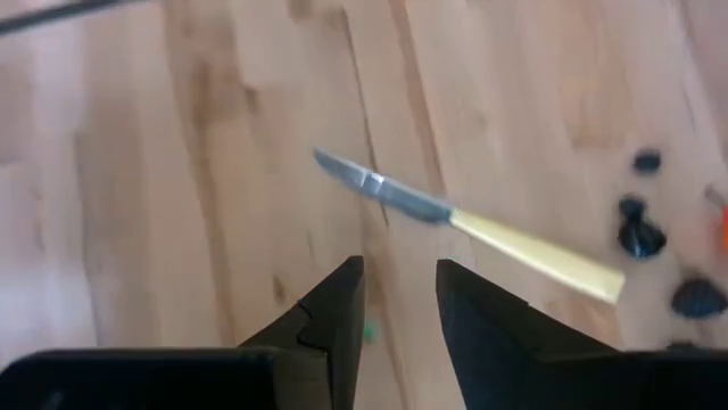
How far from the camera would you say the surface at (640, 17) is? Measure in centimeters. 25.2 cm
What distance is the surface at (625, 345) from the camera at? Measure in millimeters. 228 mm
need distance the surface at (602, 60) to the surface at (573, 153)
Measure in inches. 2.7 in
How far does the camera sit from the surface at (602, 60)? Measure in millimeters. 251 mm
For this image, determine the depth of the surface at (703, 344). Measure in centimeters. 22.3 cm
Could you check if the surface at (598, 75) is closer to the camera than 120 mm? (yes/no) No
